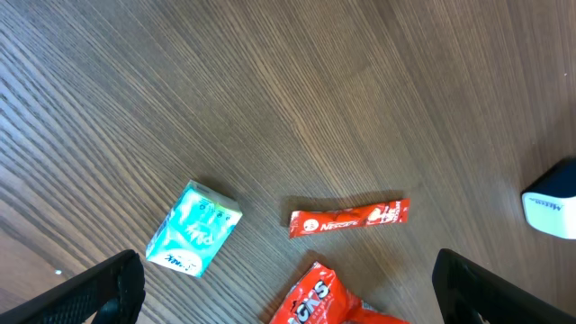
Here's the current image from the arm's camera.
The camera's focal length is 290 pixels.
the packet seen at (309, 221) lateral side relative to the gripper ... right
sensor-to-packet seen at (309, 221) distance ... 29.6 centimetres
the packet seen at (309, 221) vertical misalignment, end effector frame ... down by 11.1 centimetres
